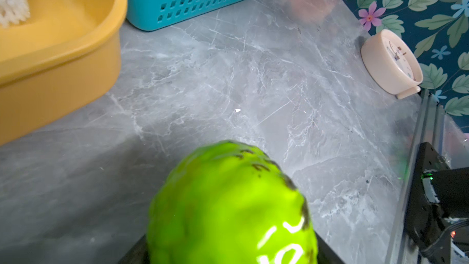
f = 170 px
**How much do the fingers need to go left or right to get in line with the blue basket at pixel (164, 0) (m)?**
0.061 meters to the left.

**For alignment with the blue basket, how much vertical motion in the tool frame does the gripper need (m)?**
0.117 meters up.

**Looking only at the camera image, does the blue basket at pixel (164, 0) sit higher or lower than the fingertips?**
Higher.

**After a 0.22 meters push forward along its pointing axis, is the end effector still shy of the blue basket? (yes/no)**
No.

